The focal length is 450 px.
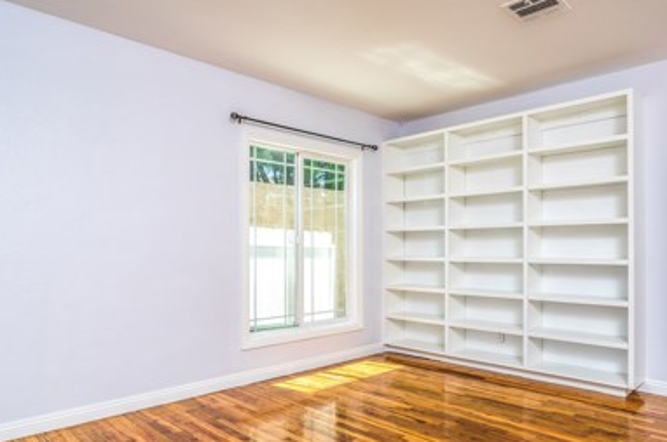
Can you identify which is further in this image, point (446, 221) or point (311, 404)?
point (446, 221)

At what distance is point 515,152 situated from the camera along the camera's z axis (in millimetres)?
3755

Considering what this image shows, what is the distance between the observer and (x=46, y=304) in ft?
9.89

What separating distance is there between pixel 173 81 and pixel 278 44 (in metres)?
0.86

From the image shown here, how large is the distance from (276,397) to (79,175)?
2030mm

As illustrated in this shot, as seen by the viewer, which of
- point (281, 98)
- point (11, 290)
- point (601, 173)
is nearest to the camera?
point (11, 290)

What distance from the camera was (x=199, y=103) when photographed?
148 inches

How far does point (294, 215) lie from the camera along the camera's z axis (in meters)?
4.36

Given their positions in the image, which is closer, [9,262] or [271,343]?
[9,262]

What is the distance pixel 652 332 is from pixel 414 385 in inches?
75.7

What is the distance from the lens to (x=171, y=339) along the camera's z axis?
3.47 metres

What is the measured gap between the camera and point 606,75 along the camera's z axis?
3.51 meters

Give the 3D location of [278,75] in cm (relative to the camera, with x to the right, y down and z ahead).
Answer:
(-42, -119, 396)

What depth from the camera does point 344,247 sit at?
4.75 metres

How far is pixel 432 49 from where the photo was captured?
328 cm

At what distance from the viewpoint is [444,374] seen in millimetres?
3840

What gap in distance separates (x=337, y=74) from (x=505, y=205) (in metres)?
1.94

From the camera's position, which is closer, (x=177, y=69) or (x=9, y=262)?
(x=9, y=262)

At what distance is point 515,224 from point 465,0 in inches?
74.8

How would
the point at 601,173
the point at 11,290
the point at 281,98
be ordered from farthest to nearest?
1. the point at 281,98
2. the point at 601,173
3. the point at 11,290

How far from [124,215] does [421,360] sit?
115 inches

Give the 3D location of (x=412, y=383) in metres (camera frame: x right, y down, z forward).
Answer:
(0.69, 1.38, 3.61)

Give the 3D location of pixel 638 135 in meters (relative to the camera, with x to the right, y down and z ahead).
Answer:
(2.35, -0.66, 3.19)
